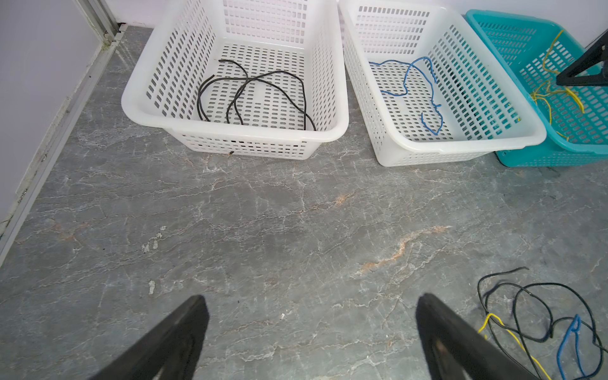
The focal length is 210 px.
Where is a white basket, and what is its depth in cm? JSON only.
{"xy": [273, 34], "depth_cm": 45.6}
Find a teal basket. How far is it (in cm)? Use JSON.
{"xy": [518, 37], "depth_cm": 51.1}
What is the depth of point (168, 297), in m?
0.256
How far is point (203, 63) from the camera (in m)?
0.390
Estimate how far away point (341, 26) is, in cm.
42.6
